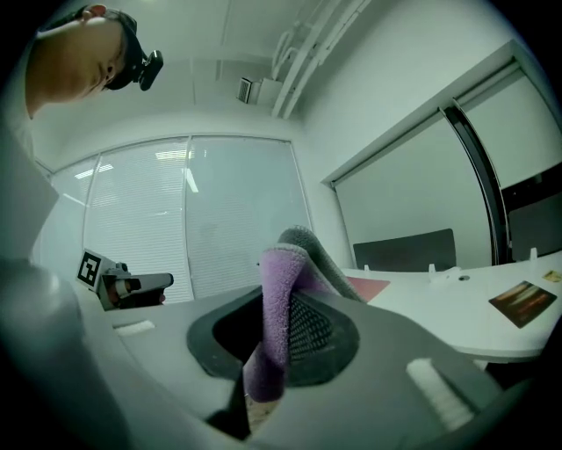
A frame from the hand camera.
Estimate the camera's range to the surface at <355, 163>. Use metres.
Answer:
1.236 metres
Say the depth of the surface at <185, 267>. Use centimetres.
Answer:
93.9 centimetres
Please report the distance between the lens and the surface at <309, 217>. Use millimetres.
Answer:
1443 millimetres
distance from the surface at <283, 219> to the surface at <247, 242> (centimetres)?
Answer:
42.6 centimetres
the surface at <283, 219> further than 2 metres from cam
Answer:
nope
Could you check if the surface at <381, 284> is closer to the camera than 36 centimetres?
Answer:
nope
